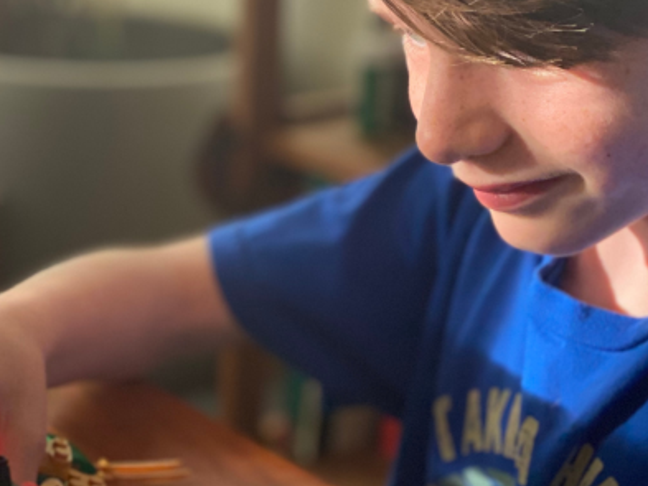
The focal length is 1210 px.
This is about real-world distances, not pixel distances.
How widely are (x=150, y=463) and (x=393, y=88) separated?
84cm

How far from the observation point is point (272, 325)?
2.78 feet

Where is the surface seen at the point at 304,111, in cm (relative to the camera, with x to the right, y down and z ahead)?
(-2, -16, 151)

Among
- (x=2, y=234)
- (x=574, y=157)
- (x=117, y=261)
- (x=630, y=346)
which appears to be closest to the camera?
(x=574, y=157)

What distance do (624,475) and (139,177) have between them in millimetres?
1114

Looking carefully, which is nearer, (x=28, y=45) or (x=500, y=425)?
(x=500, y=425)

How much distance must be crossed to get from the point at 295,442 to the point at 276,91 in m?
0.52

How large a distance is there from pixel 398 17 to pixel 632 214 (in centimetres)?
15

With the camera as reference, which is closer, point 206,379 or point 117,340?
point 117,340

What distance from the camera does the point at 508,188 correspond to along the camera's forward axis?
0.59m

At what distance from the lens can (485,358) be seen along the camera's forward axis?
77 centimetres

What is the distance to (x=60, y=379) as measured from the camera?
72cm

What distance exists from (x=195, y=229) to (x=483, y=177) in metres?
1.18

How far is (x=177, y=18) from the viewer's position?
6.40ft

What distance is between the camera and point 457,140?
56cm

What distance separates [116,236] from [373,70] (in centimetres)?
48

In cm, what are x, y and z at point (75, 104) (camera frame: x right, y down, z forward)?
(-33, -18, 161)

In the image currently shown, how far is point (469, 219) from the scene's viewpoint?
2.65 ft

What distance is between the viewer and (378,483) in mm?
1630

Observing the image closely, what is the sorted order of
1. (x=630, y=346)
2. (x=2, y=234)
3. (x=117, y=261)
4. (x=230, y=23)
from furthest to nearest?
(x=230, y=23)
(x=2, y=234)
(x=117, y=261)
(x=630, y=346)

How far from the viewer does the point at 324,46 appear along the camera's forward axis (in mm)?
2039

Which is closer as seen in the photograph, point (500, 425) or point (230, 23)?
point (500, 425)

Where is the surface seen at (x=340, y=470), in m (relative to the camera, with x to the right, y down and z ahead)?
(0.02, 0.32, 1.66)
